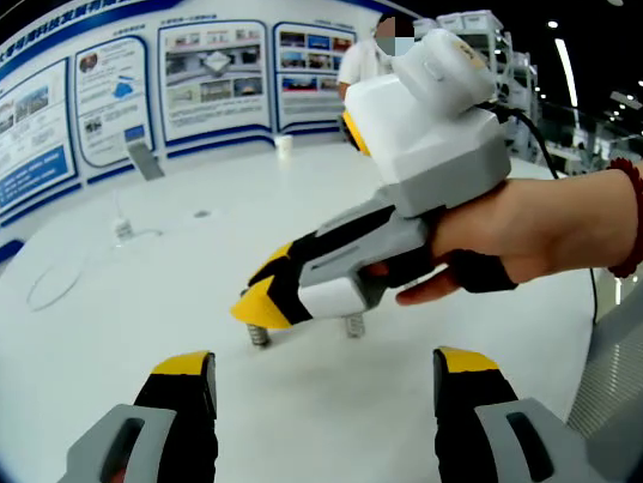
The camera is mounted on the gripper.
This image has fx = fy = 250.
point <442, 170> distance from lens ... 3.5 in.
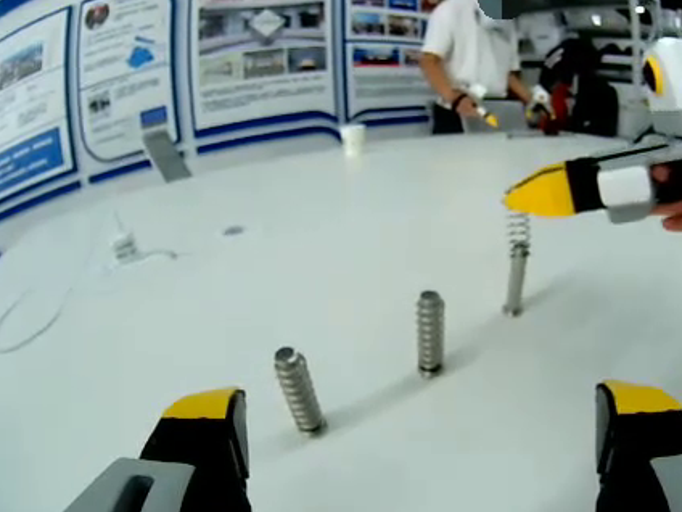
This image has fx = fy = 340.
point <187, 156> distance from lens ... 75.9 in.
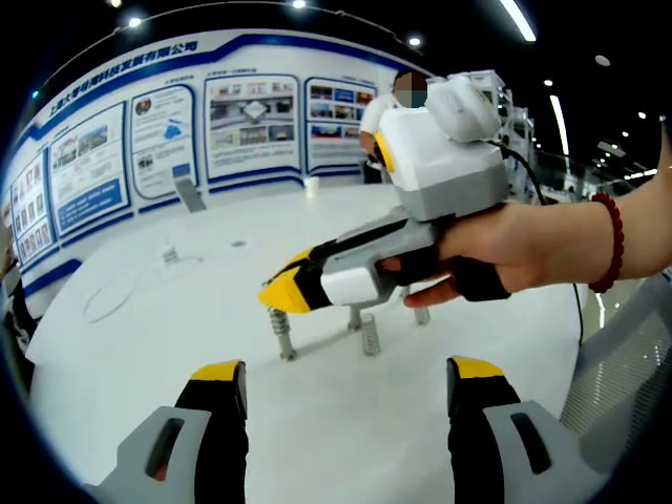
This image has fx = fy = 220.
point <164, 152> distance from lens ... 53.7 in.
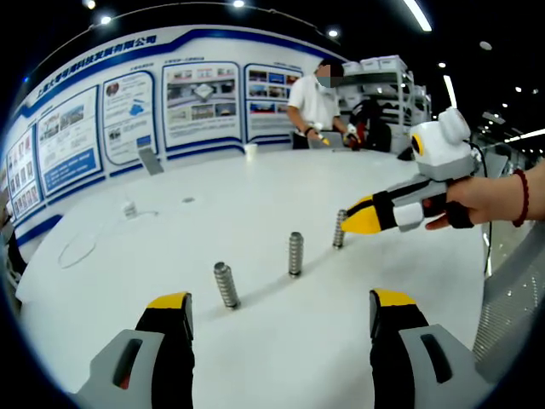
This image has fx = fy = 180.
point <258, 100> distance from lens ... 81.3 in.
